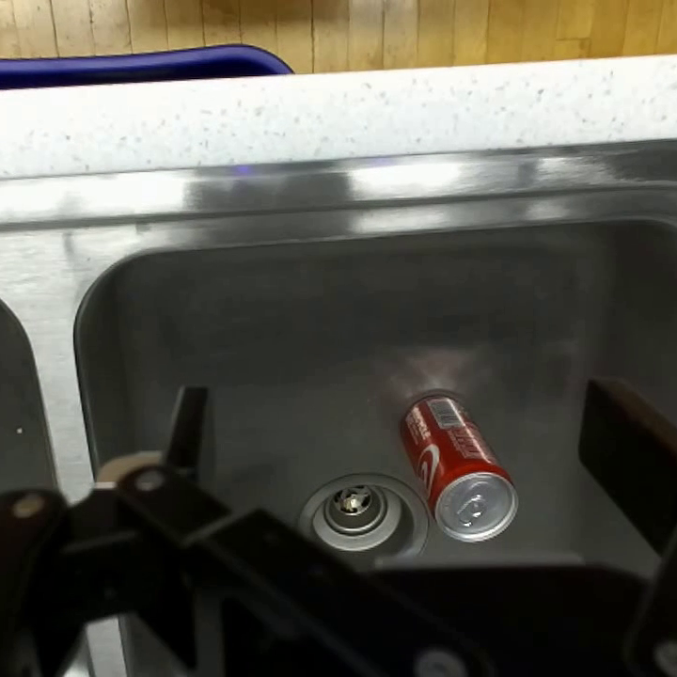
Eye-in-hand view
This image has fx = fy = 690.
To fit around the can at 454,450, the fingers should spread 0.052 metres.
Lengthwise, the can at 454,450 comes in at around 0.114 metres.
